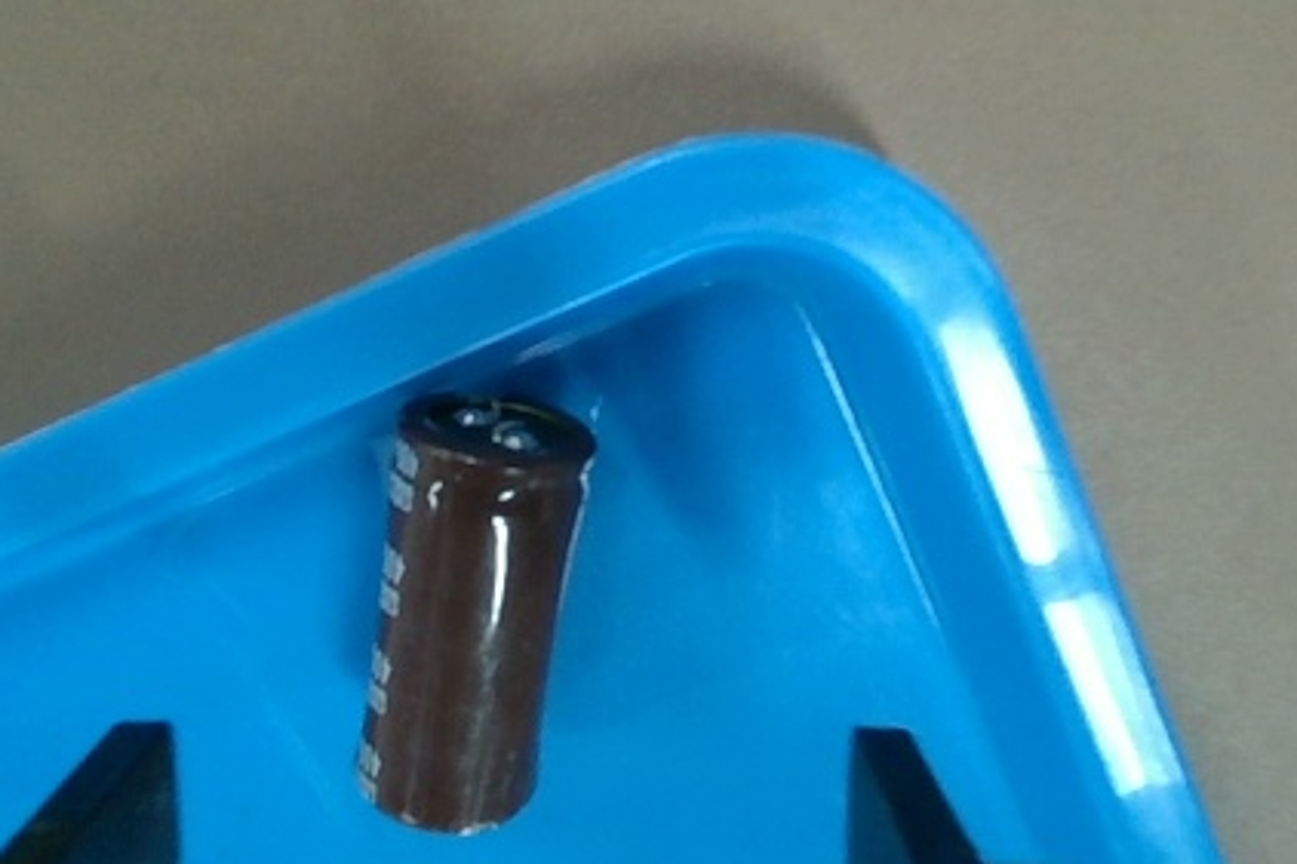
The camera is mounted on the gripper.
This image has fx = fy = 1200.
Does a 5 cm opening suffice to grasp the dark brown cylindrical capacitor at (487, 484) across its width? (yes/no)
Yes.
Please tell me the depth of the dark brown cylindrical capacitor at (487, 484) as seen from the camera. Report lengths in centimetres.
16.6 cm.
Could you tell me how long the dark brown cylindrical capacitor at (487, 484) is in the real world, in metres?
0.065 m.
